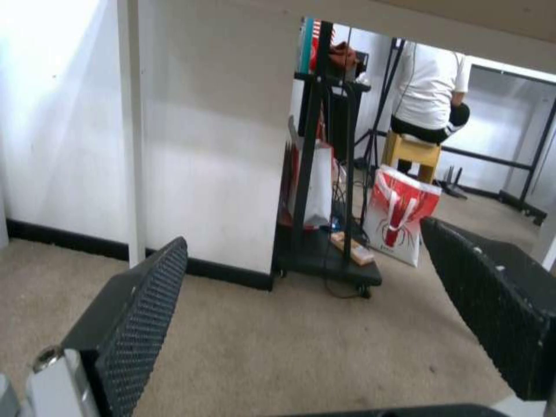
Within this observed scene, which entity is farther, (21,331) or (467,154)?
(467,154)

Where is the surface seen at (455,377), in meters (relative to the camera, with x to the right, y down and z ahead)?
(0.527, 0.371, 0.840)

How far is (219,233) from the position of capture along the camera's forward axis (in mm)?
947

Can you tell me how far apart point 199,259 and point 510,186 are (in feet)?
11.040

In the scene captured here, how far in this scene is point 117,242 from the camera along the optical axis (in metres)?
0.964

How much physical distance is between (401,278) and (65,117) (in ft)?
4.434

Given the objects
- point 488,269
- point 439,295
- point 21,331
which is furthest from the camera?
point 439,295

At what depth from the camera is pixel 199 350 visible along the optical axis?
0.739 m

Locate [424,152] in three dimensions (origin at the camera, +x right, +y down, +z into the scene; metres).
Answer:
(1.083, -0.344, 2.104)

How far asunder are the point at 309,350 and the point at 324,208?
1.560ft

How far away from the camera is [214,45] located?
79.3cm

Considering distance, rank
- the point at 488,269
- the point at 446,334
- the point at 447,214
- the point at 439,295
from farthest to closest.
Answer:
the point at 447,214 → the point at 439,295 → the point at 446,334 → the point at 488,269

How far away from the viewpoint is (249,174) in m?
0.890

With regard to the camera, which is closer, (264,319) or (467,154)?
(264,319)

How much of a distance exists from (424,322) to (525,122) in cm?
281.6

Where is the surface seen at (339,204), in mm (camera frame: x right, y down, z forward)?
(329, -36, 1555)

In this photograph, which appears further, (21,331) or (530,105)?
(530,105)

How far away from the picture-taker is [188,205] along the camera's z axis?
921 millimetres

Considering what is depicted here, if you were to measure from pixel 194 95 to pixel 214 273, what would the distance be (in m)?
0.446

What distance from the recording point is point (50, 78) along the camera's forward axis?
82.6 cm

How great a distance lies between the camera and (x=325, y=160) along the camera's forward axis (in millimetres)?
1123

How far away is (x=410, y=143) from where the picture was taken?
6.831ft

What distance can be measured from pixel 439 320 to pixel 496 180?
2676 millimetres
